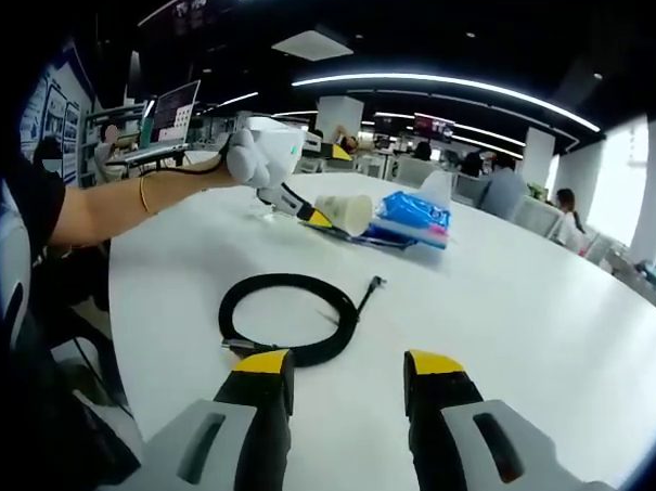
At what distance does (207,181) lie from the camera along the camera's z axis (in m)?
0.24

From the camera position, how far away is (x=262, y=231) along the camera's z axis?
39.1 cm

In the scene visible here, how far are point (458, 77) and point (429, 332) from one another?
438.2cm

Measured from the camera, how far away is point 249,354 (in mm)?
156

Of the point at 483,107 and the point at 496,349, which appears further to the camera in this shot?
the point at 483,107

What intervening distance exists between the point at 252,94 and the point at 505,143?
5.97 meters

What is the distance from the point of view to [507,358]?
0.16 m

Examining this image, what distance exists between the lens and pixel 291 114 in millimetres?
4656

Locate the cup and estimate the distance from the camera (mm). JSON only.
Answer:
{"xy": [345, 212], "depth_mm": 357}

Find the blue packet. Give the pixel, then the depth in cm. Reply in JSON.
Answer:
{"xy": [410, 217], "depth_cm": 33.7}

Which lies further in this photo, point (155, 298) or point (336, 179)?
point (336, 179)

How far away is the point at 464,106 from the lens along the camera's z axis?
12.465ft

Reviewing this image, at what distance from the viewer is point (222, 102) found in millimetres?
4277

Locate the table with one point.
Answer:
(540, 312)

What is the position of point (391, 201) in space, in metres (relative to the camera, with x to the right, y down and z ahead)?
(0.106, -0.075, 0.370)

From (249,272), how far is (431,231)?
26.3 cm

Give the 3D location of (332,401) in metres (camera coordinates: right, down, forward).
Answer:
(0.001, 0.109, 0.134)

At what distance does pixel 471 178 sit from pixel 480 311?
264.4cm

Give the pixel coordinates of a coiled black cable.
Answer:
[285, 318]

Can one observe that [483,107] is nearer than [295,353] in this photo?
No

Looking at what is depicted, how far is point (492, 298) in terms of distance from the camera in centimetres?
26.2
